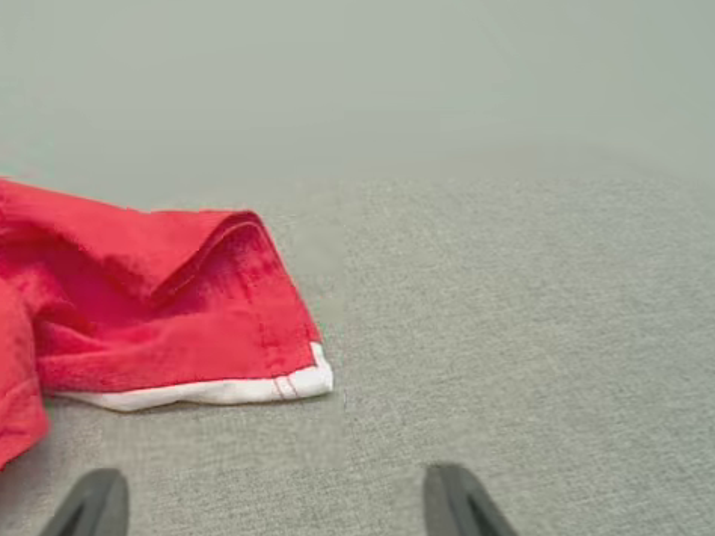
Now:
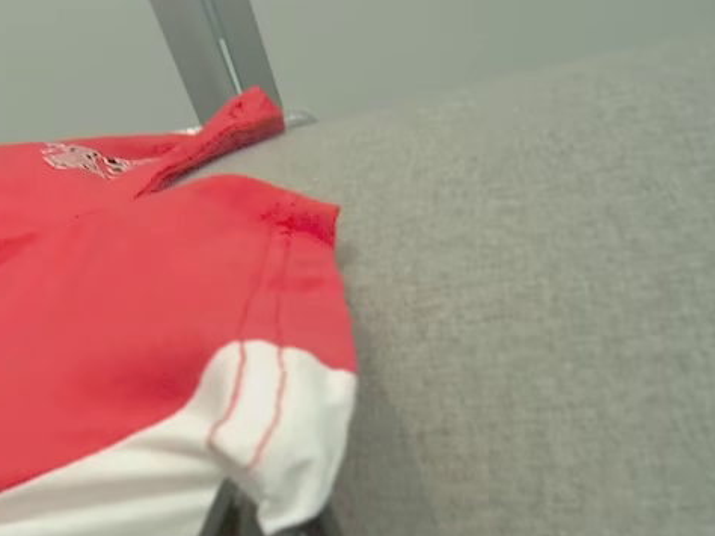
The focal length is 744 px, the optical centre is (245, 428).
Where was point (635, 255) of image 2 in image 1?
hidden
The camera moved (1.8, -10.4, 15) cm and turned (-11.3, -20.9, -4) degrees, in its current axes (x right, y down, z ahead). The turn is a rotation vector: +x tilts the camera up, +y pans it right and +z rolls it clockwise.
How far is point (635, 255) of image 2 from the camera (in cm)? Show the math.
Match in image 1: hidden, so can't triangulate
Depth by eye: about 17.4 cm
